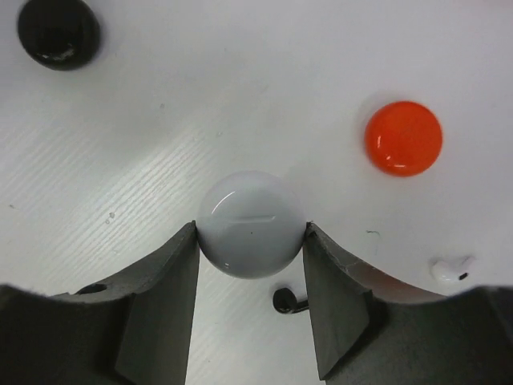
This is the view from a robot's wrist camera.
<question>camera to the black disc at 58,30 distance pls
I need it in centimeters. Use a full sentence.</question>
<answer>The distance between the lens and the black disc at 58,30 is 19.1 cm.</answer>
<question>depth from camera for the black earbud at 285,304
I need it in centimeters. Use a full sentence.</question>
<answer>The range from the camera to the black earbud at 285,304 is 19.9 cm.</answer>
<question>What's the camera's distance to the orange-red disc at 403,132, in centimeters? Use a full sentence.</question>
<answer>From where the picture was taken, the orange-red disc at 403,132 is about 19.2 cm away.</answer>
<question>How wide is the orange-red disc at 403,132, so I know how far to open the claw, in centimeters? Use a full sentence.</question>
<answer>A grasp on the orange-red disc at 403,132 requires a jaw opening of about 4.6 cm.</answer>
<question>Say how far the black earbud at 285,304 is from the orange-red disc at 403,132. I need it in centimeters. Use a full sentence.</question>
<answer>The straight-line distance between the black earbud at 285,304 and the orange-red disc at 403,132 is 13.0 cm.</answer>
